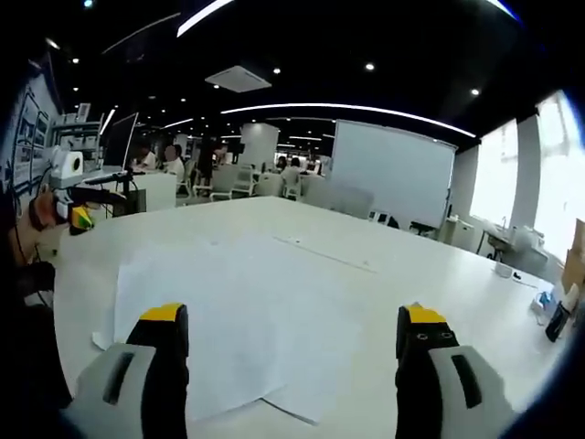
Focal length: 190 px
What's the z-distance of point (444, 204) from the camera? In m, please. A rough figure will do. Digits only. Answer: 1.1
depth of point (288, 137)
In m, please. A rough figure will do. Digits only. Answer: 4.8
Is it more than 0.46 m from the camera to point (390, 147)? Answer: Yep.
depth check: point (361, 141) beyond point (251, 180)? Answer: Nope.
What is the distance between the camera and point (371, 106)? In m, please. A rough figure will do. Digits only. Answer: 3.4
